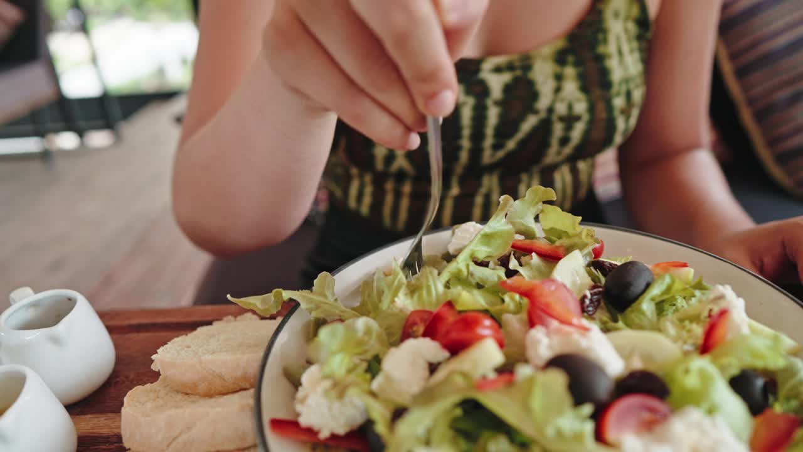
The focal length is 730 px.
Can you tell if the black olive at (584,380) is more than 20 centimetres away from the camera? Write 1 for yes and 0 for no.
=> 1
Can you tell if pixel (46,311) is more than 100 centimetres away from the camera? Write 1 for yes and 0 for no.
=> 0
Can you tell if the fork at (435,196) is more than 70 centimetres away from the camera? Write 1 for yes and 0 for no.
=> 0
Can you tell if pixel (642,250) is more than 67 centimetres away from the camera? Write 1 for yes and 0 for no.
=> 0
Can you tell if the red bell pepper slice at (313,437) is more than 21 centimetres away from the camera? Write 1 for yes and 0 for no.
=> 1
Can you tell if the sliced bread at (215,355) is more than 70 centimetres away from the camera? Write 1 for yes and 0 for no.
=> 0
